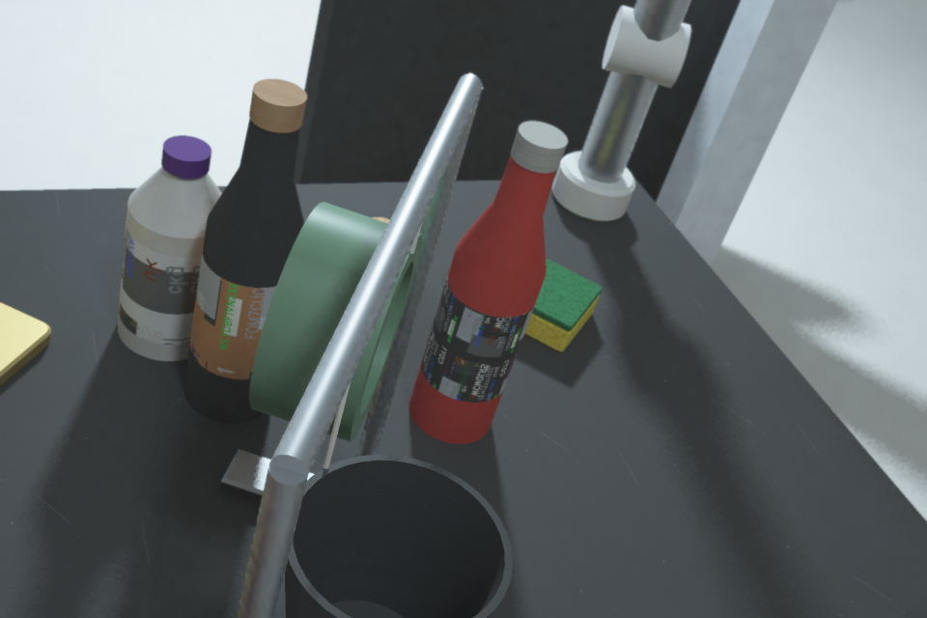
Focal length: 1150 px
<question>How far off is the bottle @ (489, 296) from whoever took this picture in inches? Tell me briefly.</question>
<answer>28.0 inches, roughly.</answer>
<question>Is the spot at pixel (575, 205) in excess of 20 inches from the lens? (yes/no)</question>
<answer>yes</answer>
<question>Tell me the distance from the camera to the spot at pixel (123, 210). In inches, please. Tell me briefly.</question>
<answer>Looks like 35.5 inches.</answer>
